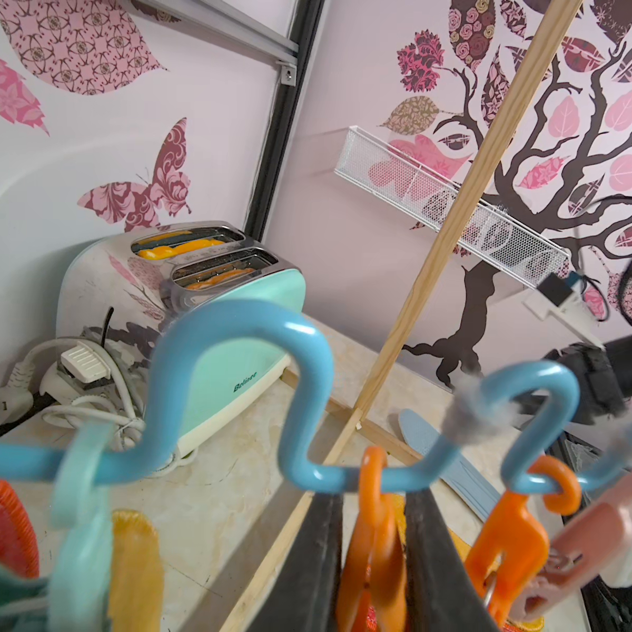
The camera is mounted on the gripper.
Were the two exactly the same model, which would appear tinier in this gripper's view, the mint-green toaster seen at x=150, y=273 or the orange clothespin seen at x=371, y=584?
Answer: The mint-green toaster.
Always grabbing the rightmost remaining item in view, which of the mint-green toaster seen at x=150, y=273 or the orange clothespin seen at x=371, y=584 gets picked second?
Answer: The mint-green toaster.
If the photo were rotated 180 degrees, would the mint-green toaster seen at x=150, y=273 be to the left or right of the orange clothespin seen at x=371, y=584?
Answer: Right.
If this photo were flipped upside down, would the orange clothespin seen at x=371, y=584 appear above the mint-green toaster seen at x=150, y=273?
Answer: Yes.
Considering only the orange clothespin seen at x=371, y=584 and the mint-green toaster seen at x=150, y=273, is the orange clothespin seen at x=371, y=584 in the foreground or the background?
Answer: The foreground.
